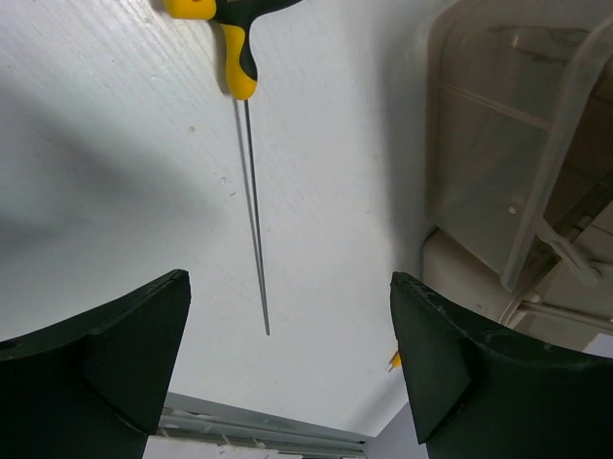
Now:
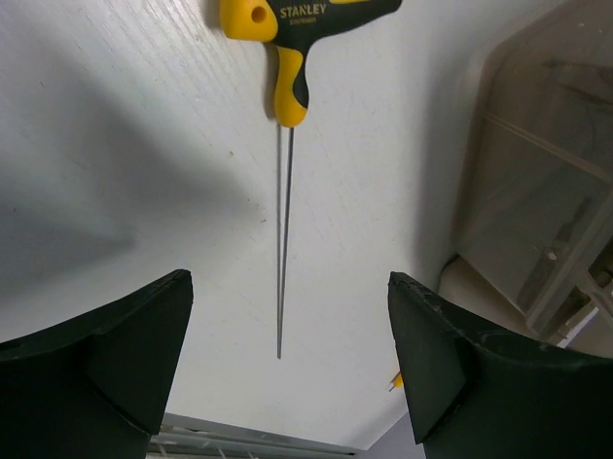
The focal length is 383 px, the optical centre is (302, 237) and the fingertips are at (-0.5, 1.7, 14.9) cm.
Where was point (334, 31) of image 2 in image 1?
[273, 8]
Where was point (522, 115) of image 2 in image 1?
[479, 82]
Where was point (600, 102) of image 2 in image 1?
[552, 61]
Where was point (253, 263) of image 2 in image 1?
[227, 236]
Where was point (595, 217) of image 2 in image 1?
[542, 166]
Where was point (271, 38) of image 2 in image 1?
[212, 15]
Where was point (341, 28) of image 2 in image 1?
[280, 5]
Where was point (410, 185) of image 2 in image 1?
[375, 156]
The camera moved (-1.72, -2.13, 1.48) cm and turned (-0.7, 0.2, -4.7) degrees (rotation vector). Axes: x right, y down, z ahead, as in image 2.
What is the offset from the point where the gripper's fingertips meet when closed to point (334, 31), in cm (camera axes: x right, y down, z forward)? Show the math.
In image 1: (273, 8)
Lens distortion: small
Without the rotation = (273, 8) rotated by (0.7, -0.2, 4.7) degrees = (291, 0)
Disparity in x = 291 - 334 = -43 px
Pixels from centre = 291 - 302 = -11 px
Depth = (focal length * move right - pixels from centre * move ahead) / disparity = (383 * (-1.72) - (-11) * 1.48) / (-43) = (-658.76 - (-16.28)) / (-43) = -642.48 / (-43) = 14.9 cm
Right of the camera = (x - centre x) * depth / focal length = (334 - 302) * 14.9 / 383 = 1.2 cm
Down from the camera = (y - centre y) * depth / focal length = (31 - 237) * 14.9 / 383 = -8.0 cm
Offset = (right, down, depth) - fingertips = (1.2, -8.0, 14.9) - (-0.5, 1.7, 14.9) = (1.7, -9.7, 0.0) cm
Between the fingers? no
